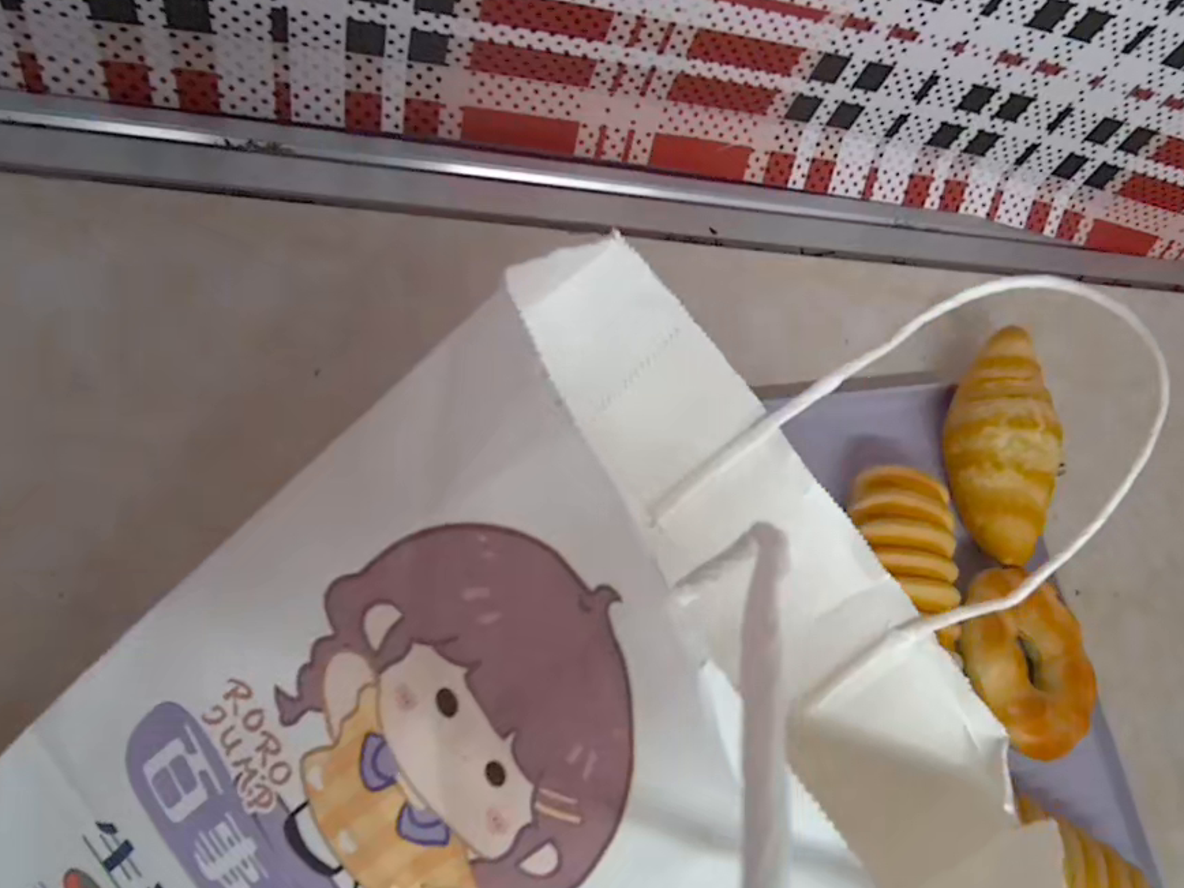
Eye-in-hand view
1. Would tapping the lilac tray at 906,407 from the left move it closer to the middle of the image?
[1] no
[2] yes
[1]
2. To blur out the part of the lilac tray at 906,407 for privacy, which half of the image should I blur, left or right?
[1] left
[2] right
[2]
